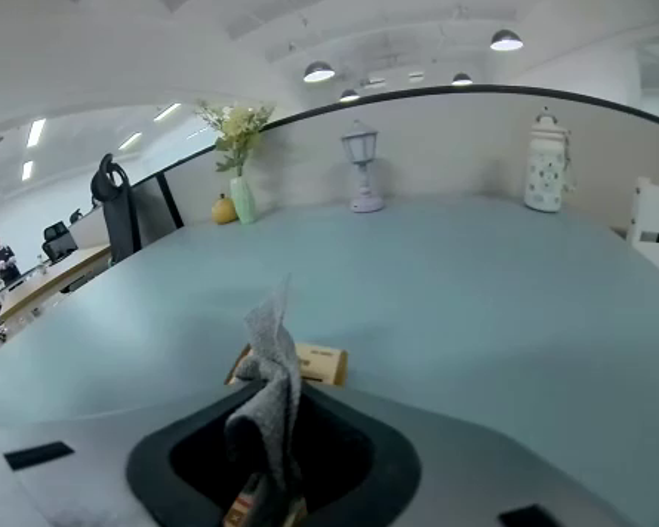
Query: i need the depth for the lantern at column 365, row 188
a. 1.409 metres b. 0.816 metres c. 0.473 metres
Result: c
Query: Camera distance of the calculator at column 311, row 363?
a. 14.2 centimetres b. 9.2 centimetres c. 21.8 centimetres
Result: a
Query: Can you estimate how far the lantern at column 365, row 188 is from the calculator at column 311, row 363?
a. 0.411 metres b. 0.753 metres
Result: a
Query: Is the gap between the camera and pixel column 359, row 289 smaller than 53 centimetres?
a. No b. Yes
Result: b
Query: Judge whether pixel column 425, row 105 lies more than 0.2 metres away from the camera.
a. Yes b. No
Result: a
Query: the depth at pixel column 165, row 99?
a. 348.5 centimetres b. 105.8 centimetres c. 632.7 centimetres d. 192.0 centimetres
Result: d
